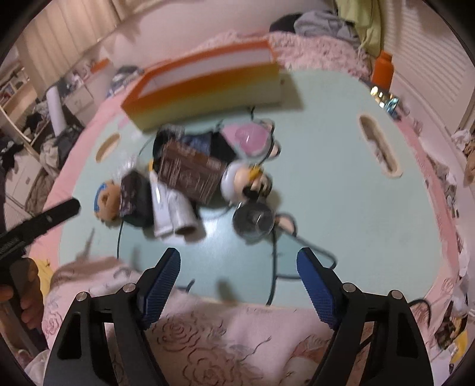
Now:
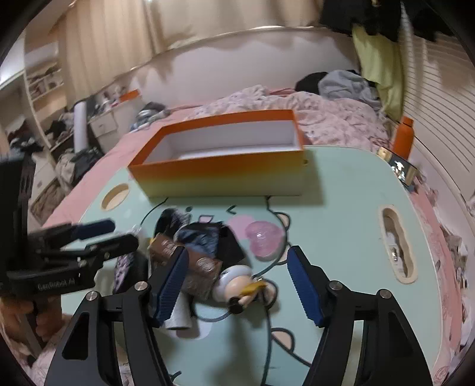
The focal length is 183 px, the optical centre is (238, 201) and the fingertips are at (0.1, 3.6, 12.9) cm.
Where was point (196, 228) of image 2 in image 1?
[191, 135]
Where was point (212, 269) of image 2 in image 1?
[220, 166]
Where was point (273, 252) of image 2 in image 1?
[262, 149]
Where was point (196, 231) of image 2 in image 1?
[191, 137]
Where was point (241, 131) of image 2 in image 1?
[221, 62]
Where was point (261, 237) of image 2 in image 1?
[250, 138]
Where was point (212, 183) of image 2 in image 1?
[200, 101]
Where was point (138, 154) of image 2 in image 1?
[130, 94]
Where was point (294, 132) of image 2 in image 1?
[270, 56]
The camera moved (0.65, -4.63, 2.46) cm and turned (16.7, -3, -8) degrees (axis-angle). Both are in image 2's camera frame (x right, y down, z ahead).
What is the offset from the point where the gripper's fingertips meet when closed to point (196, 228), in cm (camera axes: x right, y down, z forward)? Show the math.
Match in image 1: (191, 135)
Lens distortion: too large to triangulate
Depth ≈ 16.6 cm
Right of the camera = (x − centre x) × depth ÷ focal length = (196 − 238) × 16.6 ÷ 183 = -3.8 cm
Down from the camera = (y − centre y) × depth ÷ focal length = (228 − 201) × 16.6 ÷ 183 = 2.4 cm
Offset = (right, down, depth) − fingertips = (-3.8, 2.4, 16.6) − (0.1, 3.6, 12.9) = (-3.9, -1.2, 3.7) cm
Between the fingers? no
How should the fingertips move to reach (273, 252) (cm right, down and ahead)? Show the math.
Match in image 1: (262, 149)
Lens distortion: too large to triangulate
Depth ≈ 17.5 cm
Right of the camera ≈ 3.5 cm
Down from the camera ≈ 5.0 cm
Offset = (right, down, depth) − fingertips = (3.5, 5.0, 17.5) − (0.1, 3.6, 12.9) = (3.4, 1.4, 4.6) cm
Between the fingers? no
